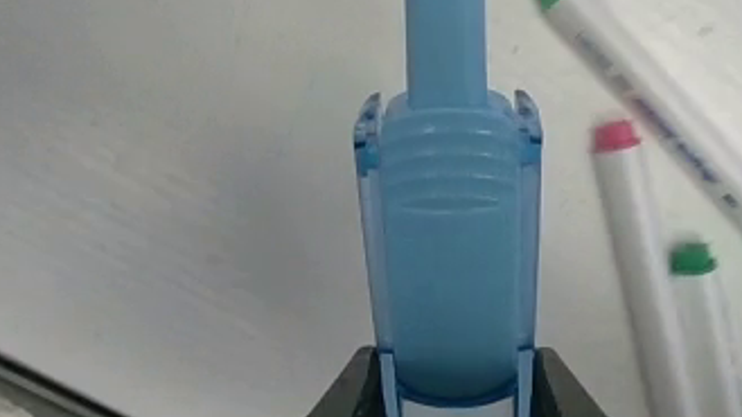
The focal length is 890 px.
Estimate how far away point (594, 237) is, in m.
0.249
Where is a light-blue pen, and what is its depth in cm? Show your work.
Pixel: (456, 235)
Endpoints: (359, 205), (540, 205)
Size in the image = 540 − 359 = 181 px
Real size ≈ 2.5 cm
Depth = focal length × real size ÷ size in the image = 890 × 2.5 ÷ 181 = 12.3 cm
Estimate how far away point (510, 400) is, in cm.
13.0
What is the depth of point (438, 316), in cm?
12.3
